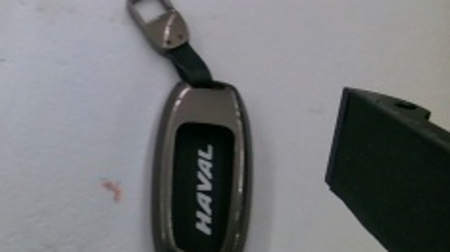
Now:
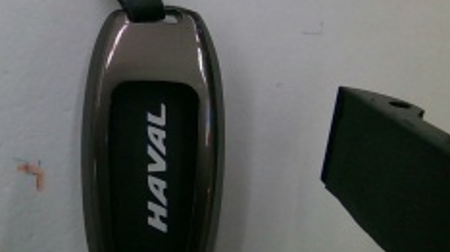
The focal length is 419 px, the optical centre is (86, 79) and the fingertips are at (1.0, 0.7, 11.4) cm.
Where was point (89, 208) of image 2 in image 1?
[154, 214]
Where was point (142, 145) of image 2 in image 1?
[194, 171]
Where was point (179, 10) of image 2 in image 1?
[223, 84]
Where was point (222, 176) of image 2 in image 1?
[251, 196]
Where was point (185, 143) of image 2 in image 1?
[225, 171]
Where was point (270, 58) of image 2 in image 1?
[286, 125]
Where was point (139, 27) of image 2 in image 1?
[196, 91]
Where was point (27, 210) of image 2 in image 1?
[106, 216]
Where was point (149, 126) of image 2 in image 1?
[199, 158]
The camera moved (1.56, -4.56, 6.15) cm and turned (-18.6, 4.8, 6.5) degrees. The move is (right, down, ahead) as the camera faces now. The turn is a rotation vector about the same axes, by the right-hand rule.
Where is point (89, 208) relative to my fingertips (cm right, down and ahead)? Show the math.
Same point in image 1: (154, 214)
Lens distortion: small
With the camera's turn undone = (154, 214) rotated by (18.6, -4.8, -6.5) degrees = (122, 67)
Disparity in y = 67 - 208 = -141 px
Pixels from centre = 67 - 79 = -12 px
Depth = (focal length × move down - pixels from centre × move ahead) / disparity = (419 × (-4.56) - (-12) × 6.15) / (-141) = (-1910.64 - (-73.8)) / (-141) = -1836.84 / (-141) = 13.0 cm
Right of the camera = (x - centre x) × depth / focal length = (89 - 86) × 13.0 / 419 = 0.1 cm
Down from the camera = (y - centre y) × depth / focal length = (208 - 79) × 13.0 / 419 = 4.0 cm
Offset = (right, down, depth) - fingertips = (0.1, 4.0, 13.0) - (1.0, 0.7, 11.4) = (-0.9, 3.3, 1.6) cm
Between the fingers? no
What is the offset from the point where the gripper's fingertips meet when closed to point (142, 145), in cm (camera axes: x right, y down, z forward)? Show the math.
Same point in image 1: (194, 171)
Lens distortion: small
With the camera's turn undone = (194, 171) rotated by (18.6, -4.8, -6.5) degrees = (158, 23)
Disparity in y = 23 - 145 = -122 px
Pixels from centre = 23 - 79 = -56 px
Depth = (focal length × move down - pixels from centre × move ahead) / disparity = (419 × (-4.56) - (-56) × 6.15) / (-122) = (-1910.64 - (-344.4)) / (-122) = -1566.24 / (-122) = 12.8 cm
Right of the camera = (x - centre x) × depth / focal length = (142 - 86) × 12.8 / 419 = 1.7 cm
Down from the camera = (y - centre y) × depth / focal length = (145 - 79) × 12.8 / 419 = 2.0 cm
Offset = (right, down, depth) - fingertips = (1.7, 2.0, 12.8) - (1.0, 0.7, 11.4) = (0.7, 1.3, 1.4) cm
Between the fingers? maybe
